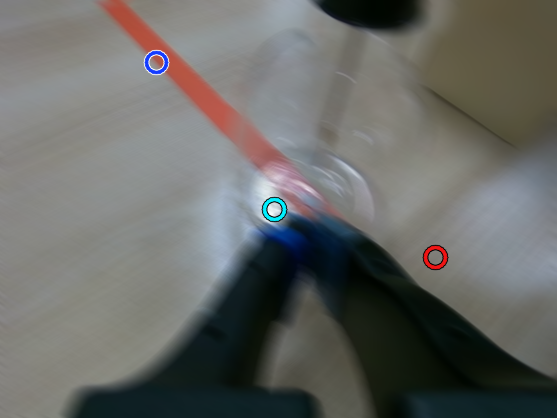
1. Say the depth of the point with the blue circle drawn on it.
The point with the blue circle drawn on it is at a depth of 10.6 in.
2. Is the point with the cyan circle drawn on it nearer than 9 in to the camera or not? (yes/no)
Yes
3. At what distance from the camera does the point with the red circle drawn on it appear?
The z-distance from the camera to the point with the red circle drawn on it is 7.7 in.
